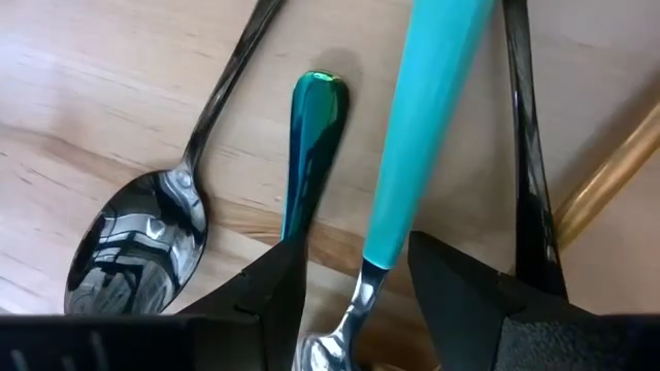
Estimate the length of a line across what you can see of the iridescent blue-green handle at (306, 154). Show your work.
Real size ≈ 1.5 cm
Endpoints: (289, 153), (333, 158)
Apparent size = sqrt((333 - 289)^2 + (158 - 153)^2) = 44 px
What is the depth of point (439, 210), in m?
0.108
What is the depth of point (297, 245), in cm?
9.1
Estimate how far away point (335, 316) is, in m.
0.123
